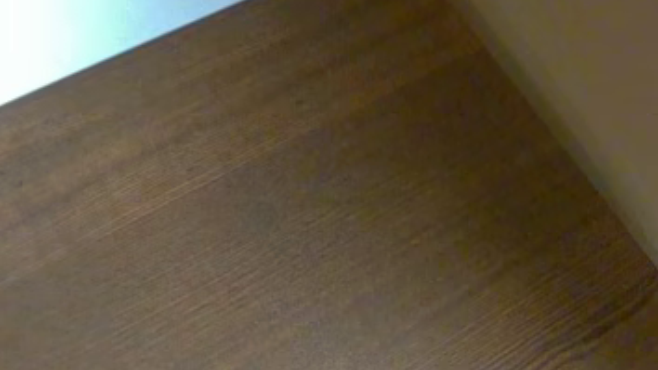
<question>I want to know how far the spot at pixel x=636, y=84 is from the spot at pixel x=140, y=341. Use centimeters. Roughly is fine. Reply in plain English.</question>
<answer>The spot at pixel x=636, y=84 and the spot at pixel x=140, y=341 are 45 centimetres apart.</answer>
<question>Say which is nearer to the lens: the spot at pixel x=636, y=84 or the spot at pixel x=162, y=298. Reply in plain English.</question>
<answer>Looking at the spot at pixel x=636, y=84 and the spot at pixel x=162, y=298, what sits nearer the lens is the spot at pixel x=162, y=298.</answer>
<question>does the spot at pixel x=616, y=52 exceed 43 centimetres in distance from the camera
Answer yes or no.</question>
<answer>yes</answer>
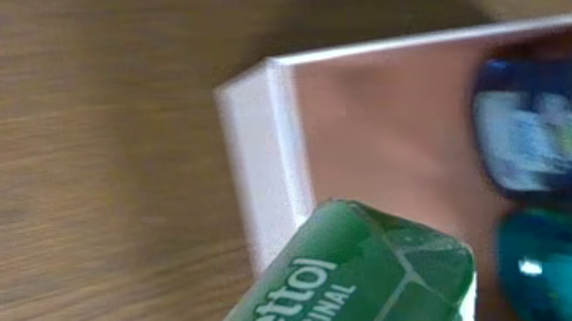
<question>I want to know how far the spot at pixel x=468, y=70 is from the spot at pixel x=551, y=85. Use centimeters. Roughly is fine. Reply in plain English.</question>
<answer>The spot at pixel x=468, y=70 and the spot at pixel x=551, y=85 are 7 centimetres apart.</answer>
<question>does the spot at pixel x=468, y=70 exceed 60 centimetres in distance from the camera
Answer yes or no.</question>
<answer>no</answer>
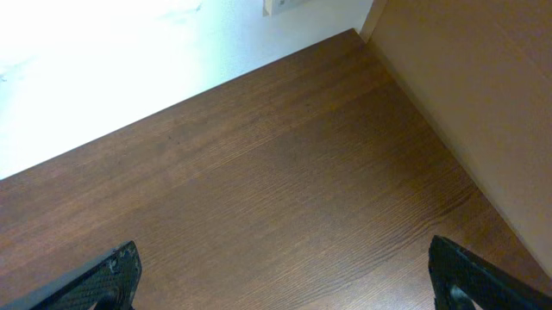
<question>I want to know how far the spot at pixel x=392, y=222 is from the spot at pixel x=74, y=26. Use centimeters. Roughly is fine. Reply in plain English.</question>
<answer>The spot at pixel x=392, y=222 and the spot at pixel x=74, y=26 are 52 centimetres apart.</answer>
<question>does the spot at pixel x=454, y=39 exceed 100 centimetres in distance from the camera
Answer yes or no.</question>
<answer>no</answer>
